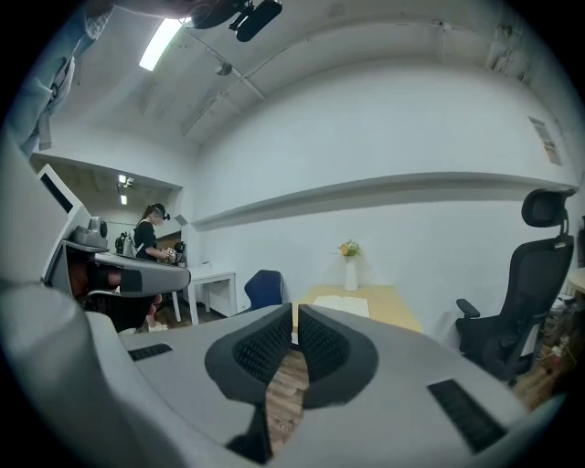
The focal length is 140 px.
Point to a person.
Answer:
[149, 242]

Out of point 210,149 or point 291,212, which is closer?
point 291,212

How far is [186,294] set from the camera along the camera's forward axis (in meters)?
1.99

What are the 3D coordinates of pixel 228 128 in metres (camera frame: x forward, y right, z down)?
(1.884, -1.132, -1.791)

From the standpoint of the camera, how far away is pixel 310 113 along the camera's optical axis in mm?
1149

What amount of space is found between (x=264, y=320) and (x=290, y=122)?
1719 millimetres

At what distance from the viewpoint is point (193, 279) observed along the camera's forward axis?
122.1 cm

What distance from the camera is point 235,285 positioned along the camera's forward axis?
163.1 centimetres

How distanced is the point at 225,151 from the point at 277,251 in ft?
5.77

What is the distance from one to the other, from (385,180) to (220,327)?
1.16 m

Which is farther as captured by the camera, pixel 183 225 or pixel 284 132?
pixel 183 225

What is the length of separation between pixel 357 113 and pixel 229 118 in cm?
221.5

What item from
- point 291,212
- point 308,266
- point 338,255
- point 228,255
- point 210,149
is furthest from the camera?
point 210,149

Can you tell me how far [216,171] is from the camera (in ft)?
6.06

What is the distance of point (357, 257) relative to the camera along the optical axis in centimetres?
101.2

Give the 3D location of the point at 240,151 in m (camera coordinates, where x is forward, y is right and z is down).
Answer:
(1.595, -0.719, -1.085)

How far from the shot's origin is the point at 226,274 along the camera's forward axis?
5.105 feet

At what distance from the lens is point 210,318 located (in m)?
1.71
